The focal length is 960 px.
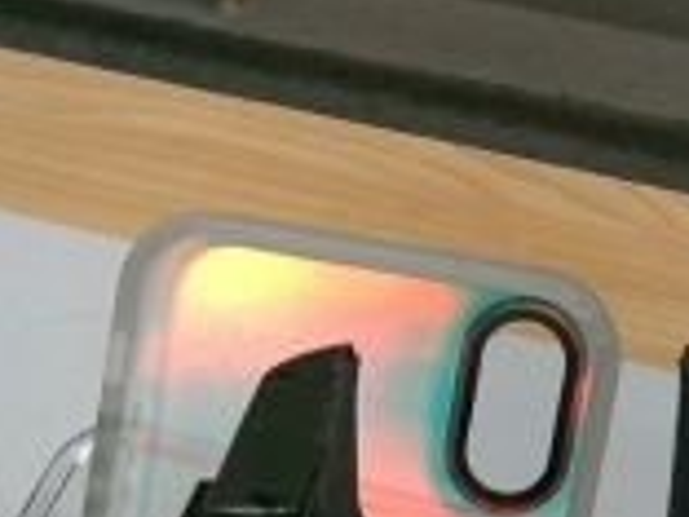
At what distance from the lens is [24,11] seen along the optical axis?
1.498 metres

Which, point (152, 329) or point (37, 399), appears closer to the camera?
point (152, 329)

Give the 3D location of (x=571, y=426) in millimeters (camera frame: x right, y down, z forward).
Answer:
(33, 24, 134)

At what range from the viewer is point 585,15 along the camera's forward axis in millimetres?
1503

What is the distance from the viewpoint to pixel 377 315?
0.141m

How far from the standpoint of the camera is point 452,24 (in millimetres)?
1481

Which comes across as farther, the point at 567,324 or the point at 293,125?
the point at 293,125

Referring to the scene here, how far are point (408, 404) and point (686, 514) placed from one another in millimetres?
53

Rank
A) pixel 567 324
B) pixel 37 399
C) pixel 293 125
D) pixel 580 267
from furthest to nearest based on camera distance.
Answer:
pixel 293 125, pixel 580 267, pixel 37 399, pixel 567 324

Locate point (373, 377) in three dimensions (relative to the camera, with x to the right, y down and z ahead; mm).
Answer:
(4, 18, 141)

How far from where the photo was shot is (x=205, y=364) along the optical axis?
0.144m

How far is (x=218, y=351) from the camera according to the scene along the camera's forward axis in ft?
0.473

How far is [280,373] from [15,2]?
1.532m

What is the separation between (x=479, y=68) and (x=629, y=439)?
122.0 centimetres

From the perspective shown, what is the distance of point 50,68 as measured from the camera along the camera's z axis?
1.240 ft

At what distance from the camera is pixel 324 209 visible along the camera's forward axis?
32.5cm

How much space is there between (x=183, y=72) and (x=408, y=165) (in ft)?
3.651

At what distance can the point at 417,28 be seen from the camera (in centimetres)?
147.4

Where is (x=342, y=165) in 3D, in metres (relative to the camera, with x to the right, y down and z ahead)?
(0.000, -0.031, 0.339)

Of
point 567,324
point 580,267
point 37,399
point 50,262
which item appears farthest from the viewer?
point 580,267

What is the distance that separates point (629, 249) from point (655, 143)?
41.47 inches

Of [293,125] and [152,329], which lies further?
[293,125]

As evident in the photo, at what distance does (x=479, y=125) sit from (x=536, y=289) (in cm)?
121.2
